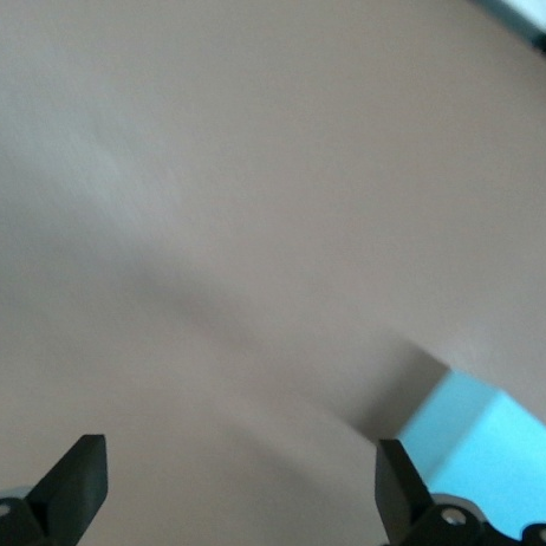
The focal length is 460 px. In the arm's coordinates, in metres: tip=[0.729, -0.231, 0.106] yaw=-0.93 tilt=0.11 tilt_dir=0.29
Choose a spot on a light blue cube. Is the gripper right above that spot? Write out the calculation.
Light blue cube: pixel (475, 446)
Spot straight below the gripper: (246, 396)
Offset right in the picture ≈ 0.109 m
Offset up in the picture ≈ -0.014 m
Picture right, in the arm's axes = (cos(yaw), sin(yaw)) = (cos(-0.93), sin(-0.93)) = (0.598, -0.802)
Picture up, in the arm's axes = (-sin(yaw), cos(yaw)) = (0.802, 0.598)
Move = offset right × picture right + offset up × picture up = 0.109 × (0.598, -0.802) + (-0.014) × (0.802, 0.598) = (0.054, -0.096) m
New position = tip + move = (0.729, -0.231) + (0.054, -0.096) = (0.783, -0.327) m
Distance to move = √(0.054² + (-0.096)²) = 0.110 m
Lined up (within 0.02 m)? 0.110 ≥ 0.02, so no
